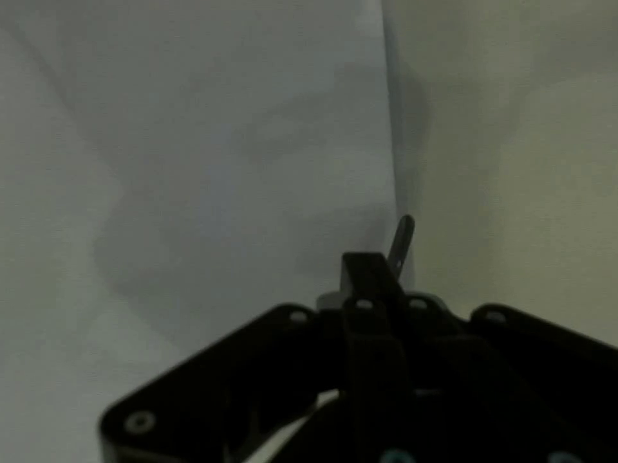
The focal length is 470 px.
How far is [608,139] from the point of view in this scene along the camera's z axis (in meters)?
0.283

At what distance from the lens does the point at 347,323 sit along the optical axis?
119mm

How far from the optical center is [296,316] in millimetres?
119

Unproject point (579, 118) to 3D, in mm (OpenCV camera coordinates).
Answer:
(153, -65, 281)

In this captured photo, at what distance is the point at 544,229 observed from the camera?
292 millimetres

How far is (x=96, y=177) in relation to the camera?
0.255 meters

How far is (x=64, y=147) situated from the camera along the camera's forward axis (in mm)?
251

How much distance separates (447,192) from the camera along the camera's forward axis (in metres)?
0.287

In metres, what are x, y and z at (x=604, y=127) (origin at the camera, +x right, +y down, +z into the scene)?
(0.167, -0.059, 0.281)

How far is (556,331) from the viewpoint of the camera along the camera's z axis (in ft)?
0.387

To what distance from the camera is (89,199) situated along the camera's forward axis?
0.256 m
